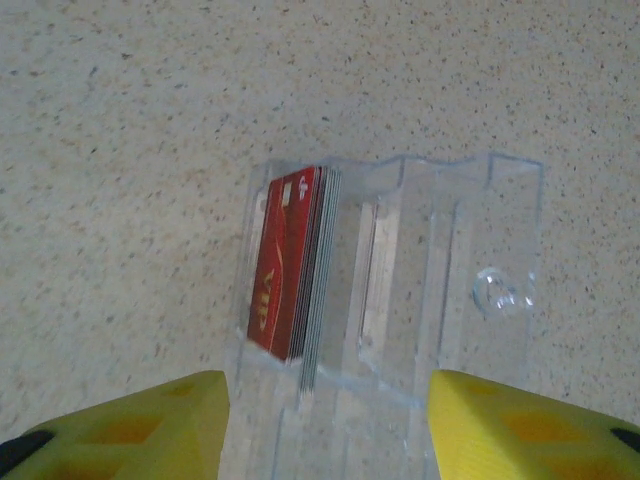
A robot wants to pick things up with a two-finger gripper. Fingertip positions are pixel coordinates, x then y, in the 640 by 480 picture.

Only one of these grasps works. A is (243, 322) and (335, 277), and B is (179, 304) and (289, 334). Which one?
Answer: A

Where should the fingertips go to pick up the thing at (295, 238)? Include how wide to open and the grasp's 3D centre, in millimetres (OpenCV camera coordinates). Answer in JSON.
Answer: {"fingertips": [[249, 269], [335, 279]], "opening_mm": 42, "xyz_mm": [-13, 14, 186]}

